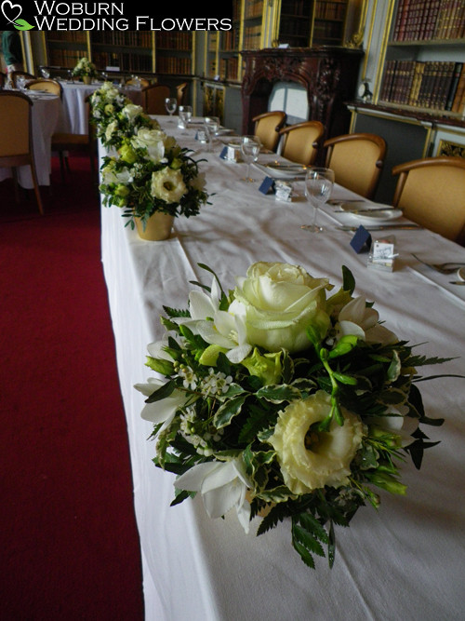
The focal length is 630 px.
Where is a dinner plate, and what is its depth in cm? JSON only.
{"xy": [371, 211], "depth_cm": 163.6}
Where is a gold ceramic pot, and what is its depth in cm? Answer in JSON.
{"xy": [155, 227], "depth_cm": 137.6}
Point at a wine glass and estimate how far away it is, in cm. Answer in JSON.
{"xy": [318, 192], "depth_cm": 145.4}
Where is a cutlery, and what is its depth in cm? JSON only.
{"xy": [379, 227], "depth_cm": 155.3}
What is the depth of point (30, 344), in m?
1.981
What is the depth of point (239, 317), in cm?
75.0
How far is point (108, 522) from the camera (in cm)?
140.8
